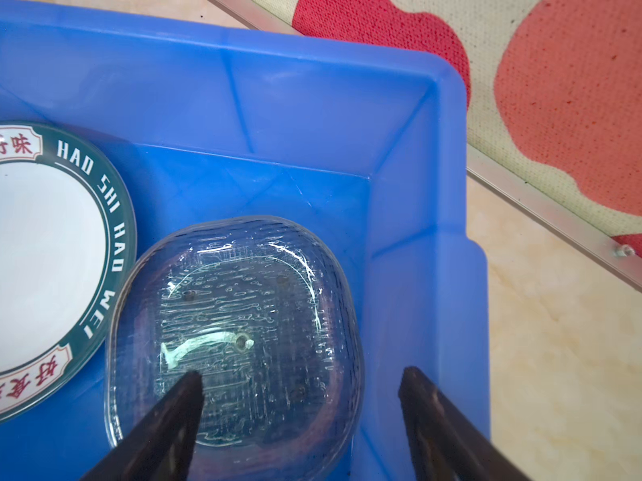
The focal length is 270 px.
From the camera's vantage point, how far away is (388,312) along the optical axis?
0.14 m

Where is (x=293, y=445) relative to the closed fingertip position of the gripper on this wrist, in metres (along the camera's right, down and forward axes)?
(-0.007, 0.057, 0.053)

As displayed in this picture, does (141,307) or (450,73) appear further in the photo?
(141,307)

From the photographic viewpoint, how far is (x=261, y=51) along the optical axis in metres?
0.12

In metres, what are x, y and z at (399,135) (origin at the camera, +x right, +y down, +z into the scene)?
(0.044, -0.056, 0.155)

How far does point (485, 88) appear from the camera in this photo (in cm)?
20.8

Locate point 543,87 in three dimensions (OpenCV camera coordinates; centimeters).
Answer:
(14.8, -9.6, 18.9)

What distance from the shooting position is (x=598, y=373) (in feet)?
0.66

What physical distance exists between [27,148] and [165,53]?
146 millimetres

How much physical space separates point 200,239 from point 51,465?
155 millimetres

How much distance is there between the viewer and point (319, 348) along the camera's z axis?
0.526ft

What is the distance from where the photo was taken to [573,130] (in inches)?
7.83

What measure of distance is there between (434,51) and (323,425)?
9.88 inches

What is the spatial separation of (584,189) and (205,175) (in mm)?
297

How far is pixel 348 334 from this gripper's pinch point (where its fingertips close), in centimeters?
6.7

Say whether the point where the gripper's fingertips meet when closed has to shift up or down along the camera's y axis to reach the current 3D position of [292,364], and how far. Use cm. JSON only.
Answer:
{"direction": "down", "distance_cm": 2.2}

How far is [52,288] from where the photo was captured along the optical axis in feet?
0.54

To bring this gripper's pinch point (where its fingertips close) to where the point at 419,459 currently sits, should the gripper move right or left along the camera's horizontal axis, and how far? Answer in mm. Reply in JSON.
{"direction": "right", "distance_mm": 36}

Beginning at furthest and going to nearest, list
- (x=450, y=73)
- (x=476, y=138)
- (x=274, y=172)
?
(x=476, y=138), (x=274, y=172), (x=450, y=73)

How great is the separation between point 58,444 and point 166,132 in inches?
7.80

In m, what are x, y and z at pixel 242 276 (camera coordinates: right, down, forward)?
(-0.050, 0.021, 0.168)

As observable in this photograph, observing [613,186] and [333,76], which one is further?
[613,186]

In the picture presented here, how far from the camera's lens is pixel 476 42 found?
18.8 centimetres

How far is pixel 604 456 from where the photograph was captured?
0.19m

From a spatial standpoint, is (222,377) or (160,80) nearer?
(160,80)

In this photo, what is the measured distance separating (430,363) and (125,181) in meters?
0.22

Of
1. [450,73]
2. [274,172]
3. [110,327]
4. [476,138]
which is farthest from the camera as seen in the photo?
[476,138]
